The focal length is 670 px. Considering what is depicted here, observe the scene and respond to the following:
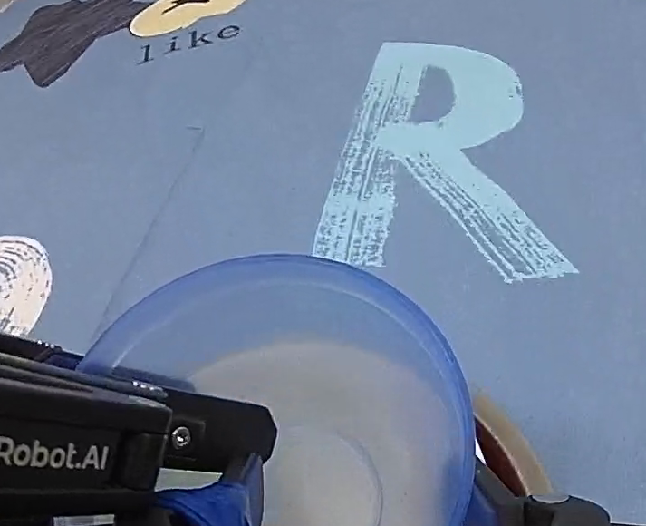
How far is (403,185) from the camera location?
32.9 centimetres

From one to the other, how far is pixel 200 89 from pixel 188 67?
40 mm

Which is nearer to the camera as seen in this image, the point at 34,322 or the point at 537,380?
the point at 537,380

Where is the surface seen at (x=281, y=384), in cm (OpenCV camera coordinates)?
(-0.9, 2.7, 15.1)

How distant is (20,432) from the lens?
0.277 feet

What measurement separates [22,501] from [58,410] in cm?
1.4

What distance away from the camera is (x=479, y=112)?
1.183 ft

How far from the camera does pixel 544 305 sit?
262 millimetres

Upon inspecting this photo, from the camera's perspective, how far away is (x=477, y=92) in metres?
0.38

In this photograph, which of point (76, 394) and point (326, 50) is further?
point (326, 50)

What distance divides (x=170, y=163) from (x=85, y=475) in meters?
0.31

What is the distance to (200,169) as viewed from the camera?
0.37 meters

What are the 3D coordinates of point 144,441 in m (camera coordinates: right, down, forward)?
(-0.028, 0.027, 0.100)

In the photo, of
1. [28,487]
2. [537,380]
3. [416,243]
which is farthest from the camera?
[416,243]

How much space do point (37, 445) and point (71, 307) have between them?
0.24m

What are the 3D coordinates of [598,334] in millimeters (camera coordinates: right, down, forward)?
(107, 27, 247)

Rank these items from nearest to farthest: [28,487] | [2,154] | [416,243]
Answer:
[28,487] → [416,243] → [2,154]

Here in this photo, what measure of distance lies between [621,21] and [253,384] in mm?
396

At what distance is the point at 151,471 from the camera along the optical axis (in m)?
0.10

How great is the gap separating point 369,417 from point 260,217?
205 millimetres

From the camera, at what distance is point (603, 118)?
1.119 feet

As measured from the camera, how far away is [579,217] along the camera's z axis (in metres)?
0.29

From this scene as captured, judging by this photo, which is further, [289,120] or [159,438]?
[289,120]
